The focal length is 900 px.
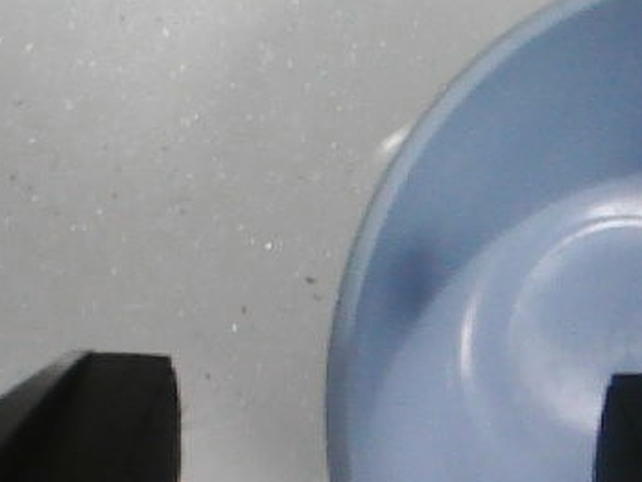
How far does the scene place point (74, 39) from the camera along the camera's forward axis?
189 mm

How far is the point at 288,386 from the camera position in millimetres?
190

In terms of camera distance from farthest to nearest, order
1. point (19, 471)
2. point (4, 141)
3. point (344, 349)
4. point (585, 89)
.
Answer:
1. point (4, 141)
2. point (585, 89)
3. point (344, 349)
4. point (19, 471)

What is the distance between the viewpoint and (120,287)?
0.189 m

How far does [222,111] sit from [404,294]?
58mm

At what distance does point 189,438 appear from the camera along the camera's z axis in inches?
7.42

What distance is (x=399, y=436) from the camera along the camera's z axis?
170mm

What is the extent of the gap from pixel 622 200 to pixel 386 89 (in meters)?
0.057

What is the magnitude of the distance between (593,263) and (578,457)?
4.2cm

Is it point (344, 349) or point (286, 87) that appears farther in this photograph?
point (286, 87)

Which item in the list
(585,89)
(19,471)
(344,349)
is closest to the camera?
(19,471)

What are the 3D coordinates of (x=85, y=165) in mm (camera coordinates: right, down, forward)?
(-47, -15, 189)

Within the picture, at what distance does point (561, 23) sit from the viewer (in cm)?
13.8

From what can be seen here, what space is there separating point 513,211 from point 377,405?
58 millimetres

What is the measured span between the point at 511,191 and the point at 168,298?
2.89 inches

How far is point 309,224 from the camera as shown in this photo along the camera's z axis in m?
0.191

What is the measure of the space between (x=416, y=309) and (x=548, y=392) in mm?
39

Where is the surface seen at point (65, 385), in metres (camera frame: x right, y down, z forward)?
(-0.028, 0.016, 0.106)

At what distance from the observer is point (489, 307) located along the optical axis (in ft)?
0.631

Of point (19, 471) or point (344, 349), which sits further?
point (344, 349)

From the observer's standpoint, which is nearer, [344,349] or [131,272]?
[344,349]

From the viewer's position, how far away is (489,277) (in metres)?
0.192

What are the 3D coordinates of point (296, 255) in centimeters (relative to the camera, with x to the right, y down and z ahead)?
(-0.5, 0.3, 19.0)
